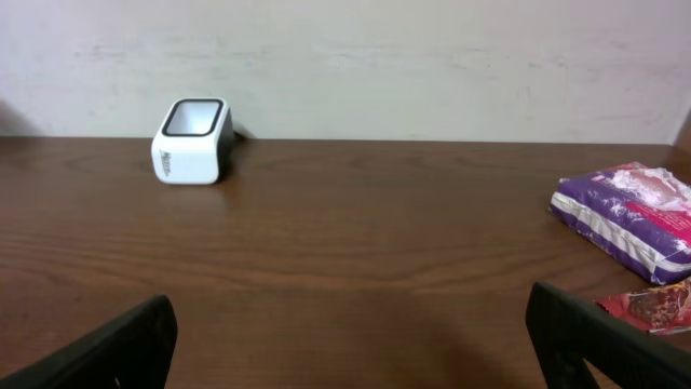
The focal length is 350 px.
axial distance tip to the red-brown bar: 14.8 cm.
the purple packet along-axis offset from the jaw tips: 22.8 cm.
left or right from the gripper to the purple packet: Right.
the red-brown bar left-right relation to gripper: Right.
